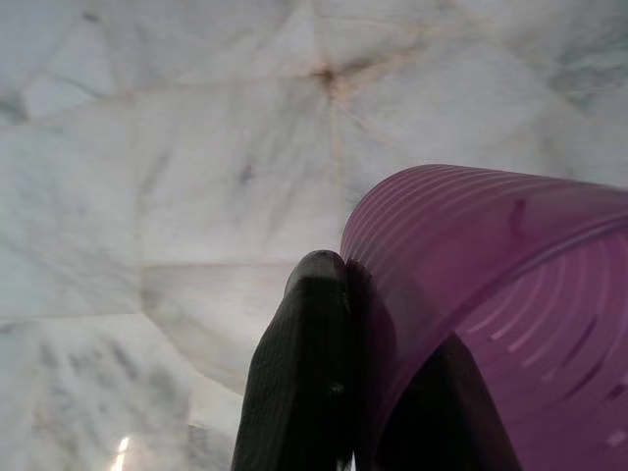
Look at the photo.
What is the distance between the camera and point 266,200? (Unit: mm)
approx. 721 millimeters

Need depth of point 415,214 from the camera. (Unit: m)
approx. 0.079 meters

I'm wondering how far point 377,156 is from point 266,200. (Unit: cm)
approx. 21.2 centimeters

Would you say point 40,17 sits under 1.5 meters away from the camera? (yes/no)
yes

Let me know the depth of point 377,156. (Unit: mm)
approx. 676 millimeters

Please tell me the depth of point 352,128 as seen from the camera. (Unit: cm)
approx. 68.4 centimeters

